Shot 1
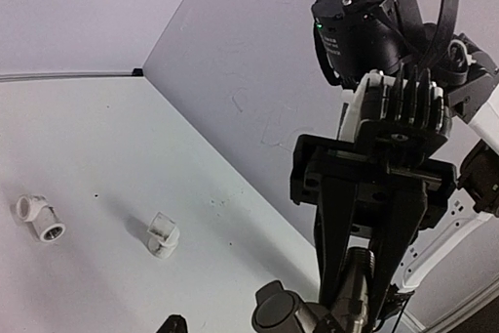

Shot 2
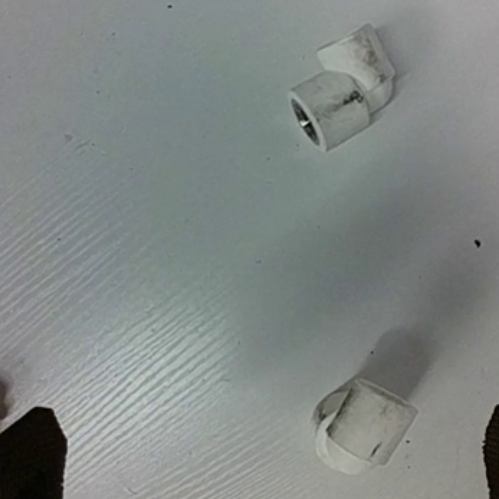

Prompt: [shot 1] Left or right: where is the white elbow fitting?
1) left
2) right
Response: 1)

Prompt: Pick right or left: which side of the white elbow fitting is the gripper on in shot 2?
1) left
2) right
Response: 1)

